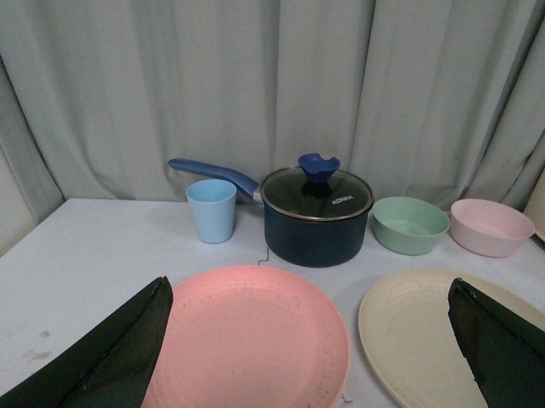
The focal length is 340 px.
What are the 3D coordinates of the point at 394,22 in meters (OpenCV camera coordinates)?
(0.163, -0.249, 0.449)

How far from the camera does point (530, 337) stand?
74mm

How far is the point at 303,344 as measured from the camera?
0.381m

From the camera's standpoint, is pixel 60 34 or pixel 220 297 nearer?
pixel 220 297

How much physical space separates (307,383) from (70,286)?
349 mm

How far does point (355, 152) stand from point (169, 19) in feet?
1.134

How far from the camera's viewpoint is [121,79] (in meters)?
0.504

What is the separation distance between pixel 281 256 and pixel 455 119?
0.357 meters

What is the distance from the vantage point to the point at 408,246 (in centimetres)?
52.1

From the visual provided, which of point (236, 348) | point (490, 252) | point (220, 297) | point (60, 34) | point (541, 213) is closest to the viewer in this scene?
point (236, 348)

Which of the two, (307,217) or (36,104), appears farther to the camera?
(36,104)

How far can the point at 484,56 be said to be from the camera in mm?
488

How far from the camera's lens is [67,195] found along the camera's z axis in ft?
2.172

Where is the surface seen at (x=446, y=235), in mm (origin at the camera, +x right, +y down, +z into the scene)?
(298, 46, 578)

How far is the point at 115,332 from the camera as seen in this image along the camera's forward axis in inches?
2.94

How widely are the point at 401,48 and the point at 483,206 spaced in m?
0.326

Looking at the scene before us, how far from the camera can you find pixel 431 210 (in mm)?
585
